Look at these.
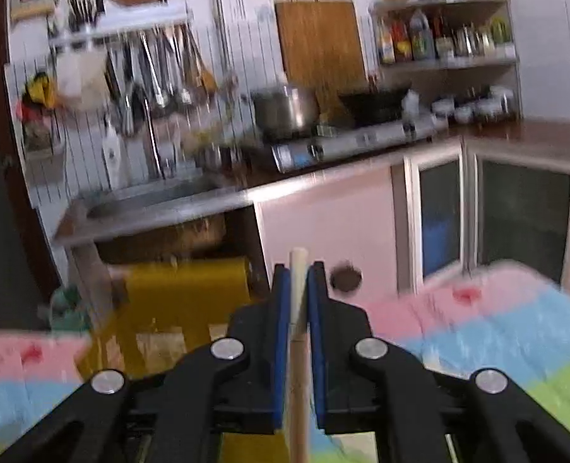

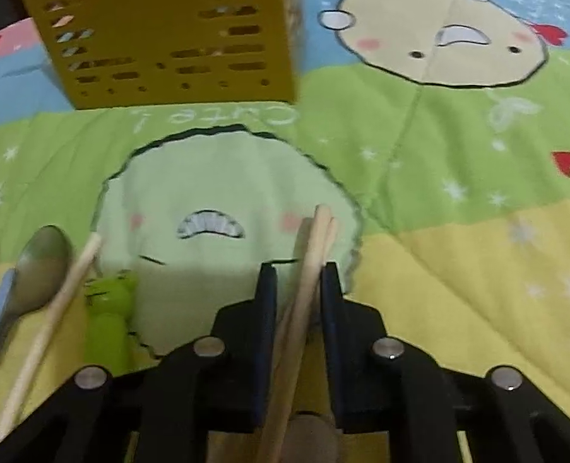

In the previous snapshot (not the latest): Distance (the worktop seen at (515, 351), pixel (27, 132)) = 150 cm.
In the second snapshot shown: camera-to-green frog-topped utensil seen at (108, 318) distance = 13 cm.
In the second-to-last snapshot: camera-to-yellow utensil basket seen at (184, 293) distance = 31 cm.
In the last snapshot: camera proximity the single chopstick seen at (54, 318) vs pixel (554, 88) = The single chopstick seen at (54, 318).
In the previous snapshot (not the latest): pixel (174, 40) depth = 139 cm.
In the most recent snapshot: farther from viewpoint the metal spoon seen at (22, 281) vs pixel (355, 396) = The metal spoon seen at (22, 281).
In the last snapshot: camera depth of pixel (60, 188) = 18 cm.
